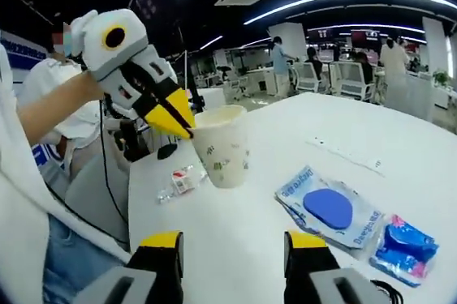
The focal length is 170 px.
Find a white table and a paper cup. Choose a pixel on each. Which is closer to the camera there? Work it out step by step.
White table: pixel (367, 179), depth: about 29.7 cm
Paper cup: pixel (223, 156), depth: about 16.8 cm
Comparison: 16.8 < 29.7
Closer: paper cup
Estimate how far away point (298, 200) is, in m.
0.309
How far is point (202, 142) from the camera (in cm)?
16.3
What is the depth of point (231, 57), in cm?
494.7
